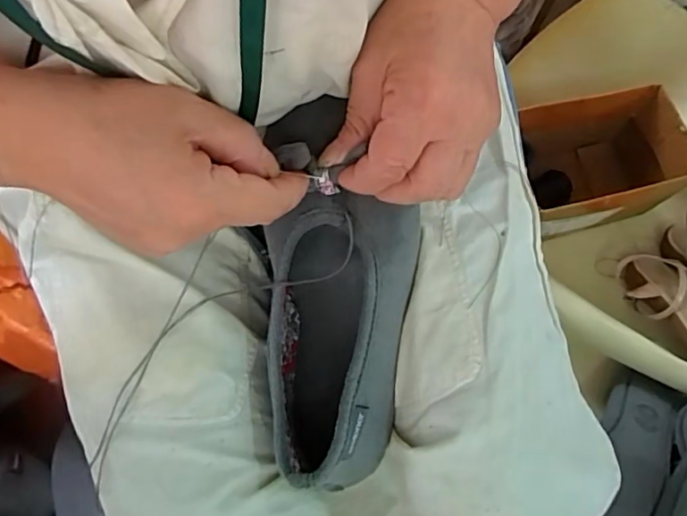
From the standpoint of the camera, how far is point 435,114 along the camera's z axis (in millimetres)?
253

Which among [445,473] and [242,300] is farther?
[242,300]

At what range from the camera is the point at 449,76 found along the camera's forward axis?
25.2 cm

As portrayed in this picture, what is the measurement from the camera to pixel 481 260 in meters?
0.335

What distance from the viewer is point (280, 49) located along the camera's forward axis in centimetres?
24.9

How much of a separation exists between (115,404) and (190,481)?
0.202 ft

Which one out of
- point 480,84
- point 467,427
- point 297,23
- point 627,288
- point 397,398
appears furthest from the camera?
point 627,288

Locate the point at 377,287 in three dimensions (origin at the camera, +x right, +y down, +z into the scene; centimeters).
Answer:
(2.0, 1.7, 31.7)

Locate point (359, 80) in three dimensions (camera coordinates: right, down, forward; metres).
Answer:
(0.009, -0.092, 0.284)

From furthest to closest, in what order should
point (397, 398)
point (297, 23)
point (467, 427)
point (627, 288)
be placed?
1. point (627, 288)
2. point (397, 398)
3. point (467, 427)
4. point (297, 23)

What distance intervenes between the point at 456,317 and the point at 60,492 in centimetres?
51.6

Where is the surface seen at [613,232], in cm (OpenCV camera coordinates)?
(41.9, -4.0, 82.5)

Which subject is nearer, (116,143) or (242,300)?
(116,143)

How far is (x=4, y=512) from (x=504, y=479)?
0.538 metres

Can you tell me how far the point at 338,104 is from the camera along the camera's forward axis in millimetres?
314

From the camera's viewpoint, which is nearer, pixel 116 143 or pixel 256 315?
pixel 116 143

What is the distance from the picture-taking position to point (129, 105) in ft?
0.781

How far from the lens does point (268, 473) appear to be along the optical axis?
320 millimetres

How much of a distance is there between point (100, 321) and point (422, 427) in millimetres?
201

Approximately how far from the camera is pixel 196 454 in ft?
1.023

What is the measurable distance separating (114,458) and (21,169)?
172mm

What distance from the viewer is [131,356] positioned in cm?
32.1

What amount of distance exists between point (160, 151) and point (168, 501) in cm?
19.2
